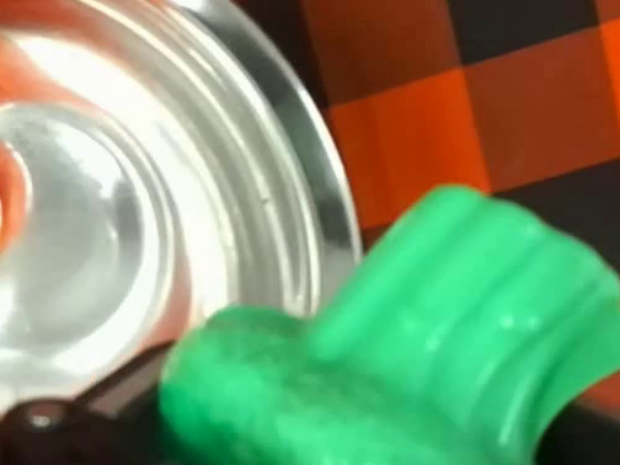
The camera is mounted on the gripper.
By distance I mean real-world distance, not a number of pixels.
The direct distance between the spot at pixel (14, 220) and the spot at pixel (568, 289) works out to 0.202 metres.
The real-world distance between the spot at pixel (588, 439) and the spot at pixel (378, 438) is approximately 0.037 metres.
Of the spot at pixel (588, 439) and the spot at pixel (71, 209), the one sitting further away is the spot at pixel (71, 209).
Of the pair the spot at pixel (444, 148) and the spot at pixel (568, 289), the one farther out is the spot at pixel (444, 148).
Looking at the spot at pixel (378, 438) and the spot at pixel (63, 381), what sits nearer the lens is the spot at pixel (378, 438).
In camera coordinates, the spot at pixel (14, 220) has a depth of 0.289 metres.
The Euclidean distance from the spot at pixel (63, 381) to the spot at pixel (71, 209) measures 0.060 metres.
